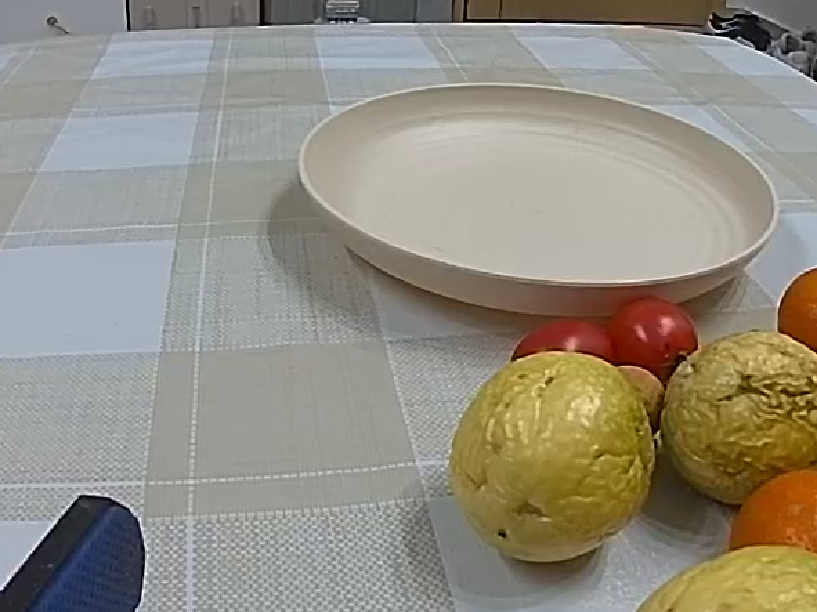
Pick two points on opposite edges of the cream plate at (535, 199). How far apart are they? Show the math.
Actual size ≈ 21.2 cm
Edge pixels: (298, 163), (768, 235)
Size in the image = √((768 − 298)² + (235 − 163)²) = 475 px
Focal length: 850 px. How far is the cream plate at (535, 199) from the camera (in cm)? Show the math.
Distance = focal length × actual size / size in the image = 850 × 21.2 / 475 = 37.9 cm
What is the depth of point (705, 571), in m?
0.152
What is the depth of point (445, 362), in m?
0.300
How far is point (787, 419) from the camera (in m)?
0.209
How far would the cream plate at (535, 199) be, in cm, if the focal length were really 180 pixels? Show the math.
Distance = focal length × actual size / size in the image = 180 × 21.2 / 475 = 8.0 cm
